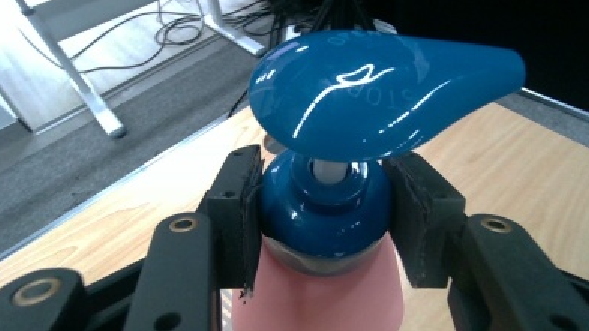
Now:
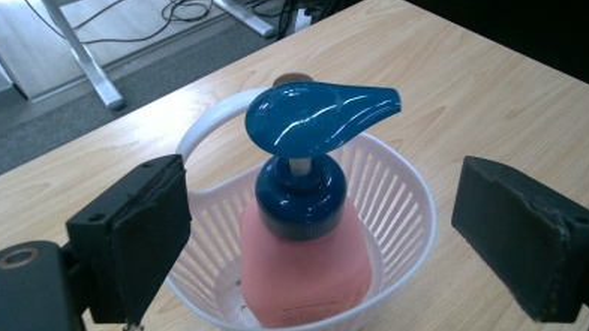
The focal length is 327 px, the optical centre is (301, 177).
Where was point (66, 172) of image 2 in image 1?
[90, 235]
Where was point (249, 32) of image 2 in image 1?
[241, 52]
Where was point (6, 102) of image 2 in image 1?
[12, 136]
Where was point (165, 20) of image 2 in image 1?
[159, 44]
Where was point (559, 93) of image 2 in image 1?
[514, 134]
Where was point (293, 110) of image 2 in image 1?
moved
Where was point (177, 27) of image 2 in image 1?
[171, 51]
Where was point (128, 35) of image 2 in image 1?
[124, 61]
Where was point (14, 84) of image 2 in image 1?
[18, 119]
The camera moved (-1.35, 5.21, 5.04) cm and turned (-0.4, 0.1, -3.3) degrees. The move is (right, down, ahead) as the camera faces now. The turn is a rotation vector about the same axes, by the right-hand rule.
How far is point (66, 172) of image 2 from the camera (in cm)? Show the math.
In image 1: (90, 235)
Lens distortion: small
Without the rotation = (90, 235) rotated by (0.4, -0.1, 3.3) degrees = (86, 220)
Shift in y = 220 - 172 = 48 px
Pixels from centre = 220 - 177 = 43 px
Depth = (focal length * move down - pixels from centre * move ahead) / shift = (327 * 5.21 - 43 * 5.04) / 48 = (1703.67 - 216.72) / 48 = 1486.95 / 48 = 31.0 cm
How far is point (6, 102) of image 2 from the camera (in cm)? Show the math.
In image 1: (12, 136)
Lens distortion: small
Without the rotation = (12, 136) rotated by (0.4, -0.1, 3.3) degrees = (14, 117)
Shift in y = 117 - 102 = 15 px
Pixels from centre = 117 - 177 = -60 px
Depth = (focal length * move down - pixels from centre * move ahead) / shift = (327 * 5.21 - (-60) * 5.04) / 15 = (1703.67 - (-302.4)) / 15 = 2006.07 / 15 = 133.7 cm
